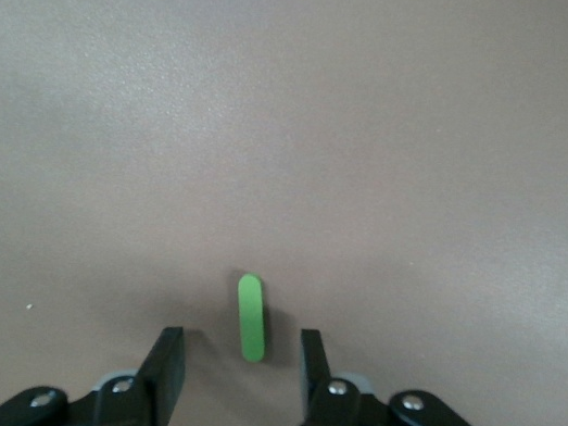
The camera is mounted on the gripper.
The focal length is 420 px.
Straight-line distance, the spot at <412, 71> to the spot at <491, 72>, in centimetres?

3.2 centimetres

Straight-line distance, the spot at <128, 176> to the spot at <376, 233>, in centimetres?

10.1 centimetres

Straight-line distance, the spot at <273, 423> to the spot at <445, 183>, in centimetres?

11.8 centimetres

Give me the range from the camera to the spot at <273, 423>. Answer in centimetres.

16.8 centimetres

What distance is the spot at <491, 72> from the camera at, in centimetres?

17.0 centimetres

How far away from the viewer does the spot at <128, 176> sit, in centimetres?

16.4 centimetres

